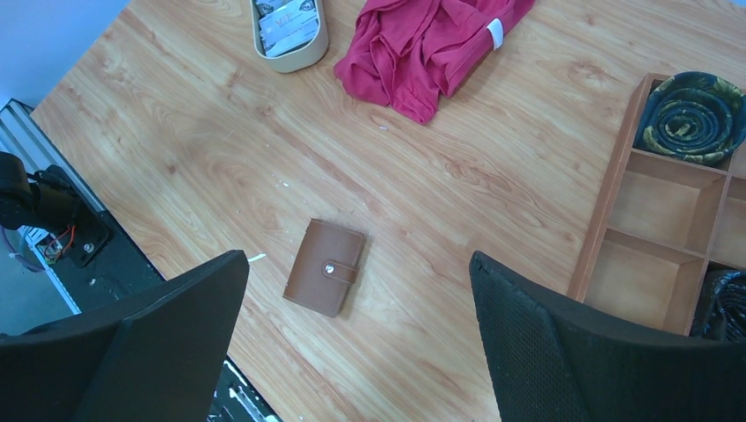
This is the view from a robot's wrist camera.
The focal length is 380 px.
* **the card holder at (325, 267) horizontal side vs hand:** left
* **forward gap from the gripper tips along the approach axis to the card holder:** 15.6 cm
